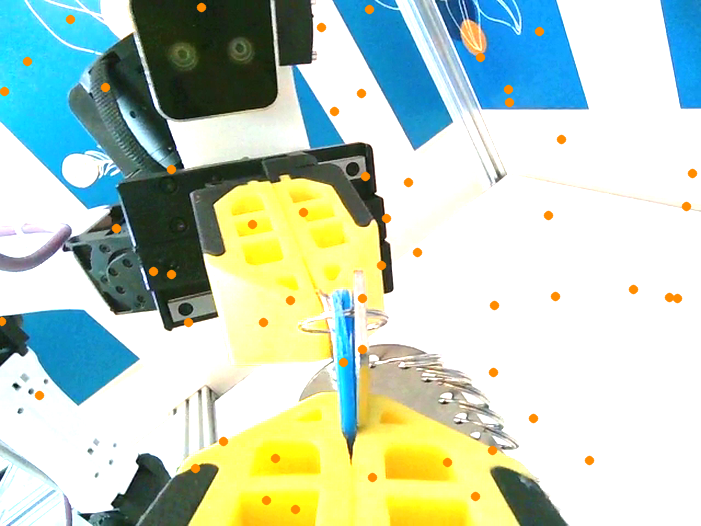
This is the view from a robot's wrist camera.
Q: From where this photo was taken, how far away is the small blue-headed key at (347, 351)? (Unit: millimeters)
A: 71
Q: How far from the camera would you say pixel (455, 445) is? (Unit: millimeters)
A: 70
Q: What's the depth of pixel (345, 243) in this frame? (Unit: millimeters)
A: 126
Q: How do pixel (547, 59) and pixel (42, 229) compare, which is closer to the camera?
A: pixel (42, 229)
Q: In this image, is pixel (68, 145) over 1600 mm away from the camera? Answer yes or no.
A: No.
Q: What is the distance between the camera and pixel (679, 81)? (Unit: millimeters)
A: 460
